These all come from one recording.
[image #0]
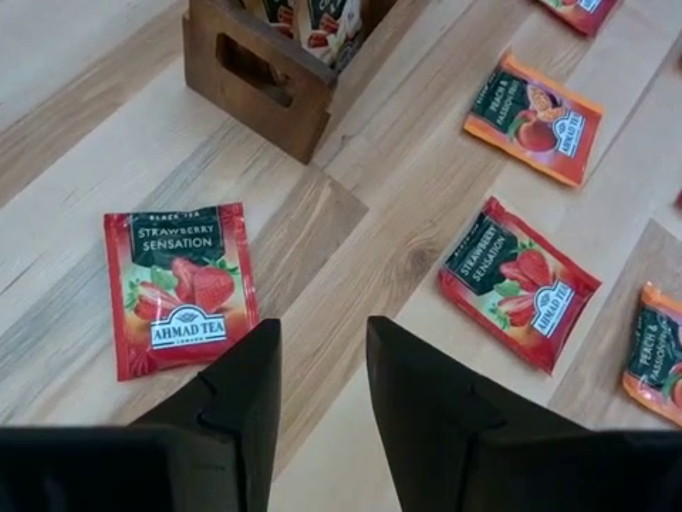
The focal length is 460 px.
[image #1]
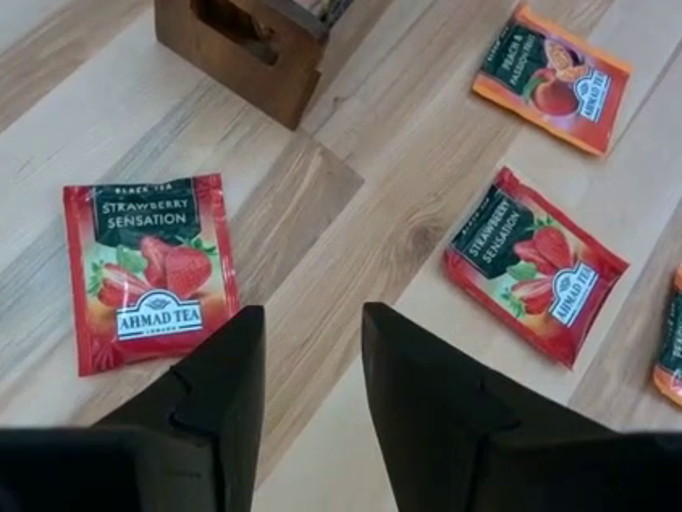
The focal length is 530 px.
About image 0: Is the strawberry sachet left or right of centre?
left
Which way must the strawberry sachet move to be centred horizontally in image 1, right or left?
right
